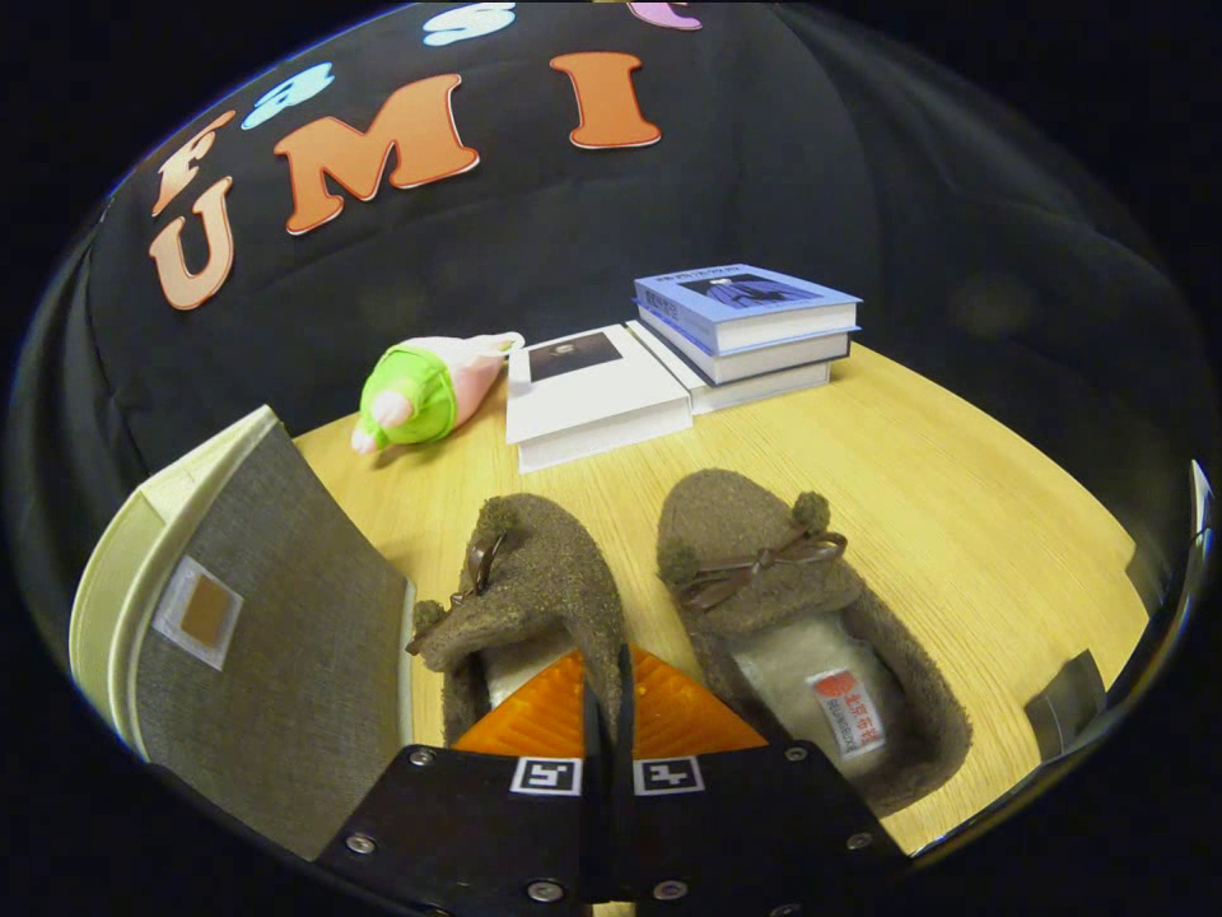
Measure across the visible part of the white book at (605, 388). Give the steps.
True span ≈ 16.6 cm
Opposite edges: (507, 415), (668, 371)
Span in pixels = √((668 - 507)² + (415 - 371)²) = 167 px
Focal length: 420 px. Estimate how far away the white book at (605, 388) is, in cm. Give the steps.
Distance from the camera = focal length × true span / span in pixels = 420 × 16.6 / 167 = 41.7 cm
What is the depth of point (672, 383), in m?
0.376
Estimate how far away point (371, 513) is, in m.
0.369
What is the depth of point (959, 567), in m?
0.184
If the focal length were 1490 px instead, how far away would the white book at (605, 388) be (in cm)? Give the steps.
Distance from the camera = focal length × true span / span in pixels = 1490 × 16.6 / 167 = 148.1 cm
